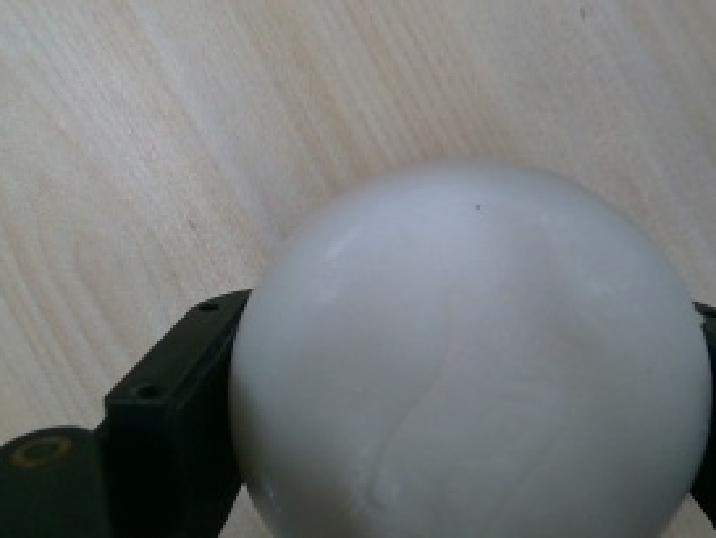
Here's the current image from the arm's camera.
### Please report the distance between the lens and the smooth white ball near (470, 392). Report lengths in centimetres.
6.7

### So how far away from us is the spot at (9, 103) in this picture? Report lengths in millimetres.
128

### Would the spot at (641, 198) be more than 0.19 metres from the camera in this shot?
no

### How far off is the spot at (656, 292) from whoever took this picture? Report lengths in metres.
0.071

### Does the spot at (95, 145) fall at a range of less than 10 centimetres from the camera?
no

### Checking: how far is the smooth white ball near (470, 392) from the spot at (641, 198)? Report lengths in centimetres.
7.6

